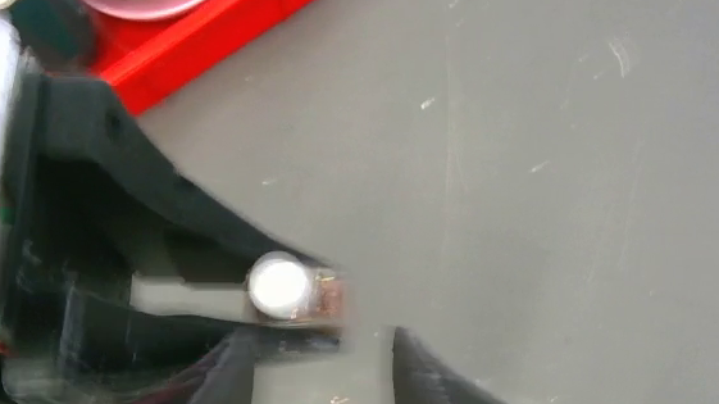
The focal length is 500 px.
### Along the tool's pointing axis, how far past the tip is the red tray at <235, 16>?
36.6 cm

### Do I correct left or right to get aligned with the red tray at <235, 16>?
left

